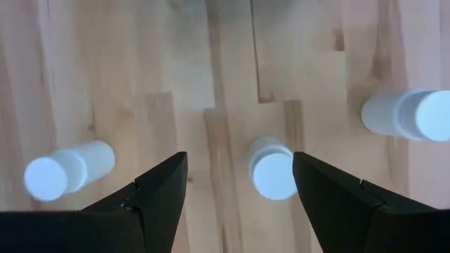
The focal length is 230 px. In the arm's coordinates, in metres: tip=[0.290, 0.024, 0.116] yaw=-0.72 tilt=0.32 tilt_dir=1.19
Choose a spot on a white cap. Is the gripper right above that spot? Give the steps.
White cap: pixel (271, 155)
Where the gripper would land: (247, 136)
Offset right in the picture ≈ 0.017 m
Offset up in the picture ≈ -0.005 m
Picture right, in the arm's axes = (cos(yaw), sin(yaw)) = (cos(-0.72), sin(-0.72)) = (0.752, -0.659)
Picture up, in the arm's axes = (-sin(yaw), cos(yaw)) = (0.659, 0.752)
Move = offset right × picture right + offset up × picture up = 0.017 × (0.752, -0.659) + (-0.005) × (0.659, 0.752) = (0.009, -0.015) m
New position = tip + move = (0.290, 0.024) + (0.009, -0.015) = (0.299, 0.009) m
Distance to move = √(0.009² + (-0.015)²) = 0.017 m
Lined up (within 0.02 m)? 0.017 < 0.02, so yes
